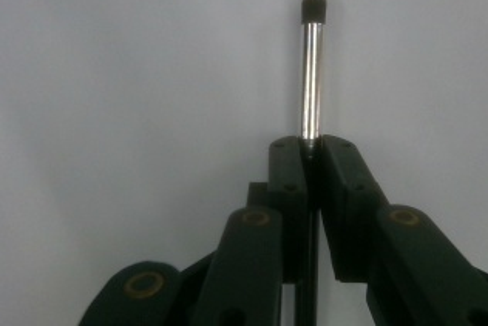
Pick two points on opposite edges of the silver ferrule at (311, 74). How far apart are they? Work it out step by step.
True size: about 3.4 cm
Edge pixels: (310, 147), (313, 23)
Size in the image = sqrt((313 - 310)^2 + (147 - 23)^2) = 124 px
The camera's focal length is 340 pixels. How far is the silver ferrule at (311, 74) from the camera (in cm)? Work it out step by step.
Depth = focal length * true size / size in the image = 340 * 3.4 / 124 = 9.3 cm
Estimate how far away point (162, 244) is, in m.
0.113
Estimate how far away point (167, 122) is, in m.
0.112
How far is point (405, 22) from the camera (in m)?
0.111
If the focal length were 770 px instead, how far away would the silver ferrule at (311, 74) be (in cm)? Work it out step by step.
Depth = focal length * true size / size in the image = 770 * 3.4 / 124 = 21.1 cm
